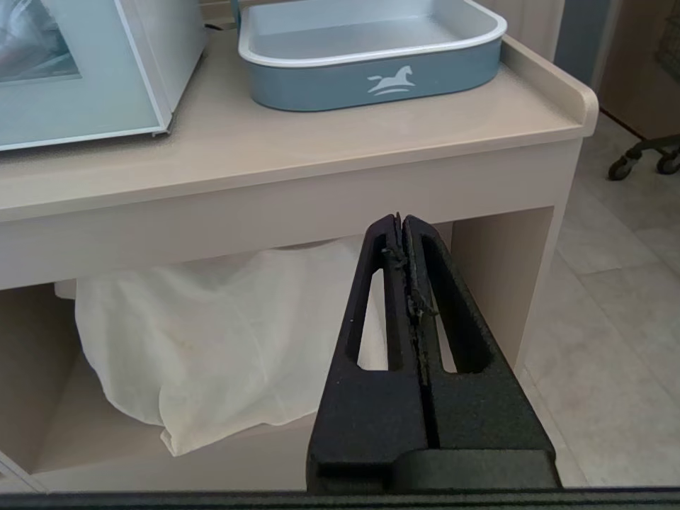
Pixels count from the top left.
### Say how far pixel (631,343) is from pixel (235,278). Use feet. Format: JSON
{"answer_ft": 3.8}

### Distance between pixel (614,226) and pixel (630,80) please
Use feet. Format: JSON
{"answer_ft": 2.9}

### Pixel (630,80) vs pixel (626,319): how much deeper into the scene is the first? Use feet. Format: JSON
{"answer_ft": 2.3}

### Is the gap between the camera and pixel (570,406) smaller than 1.9 feet? Format: JSON
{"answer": false}

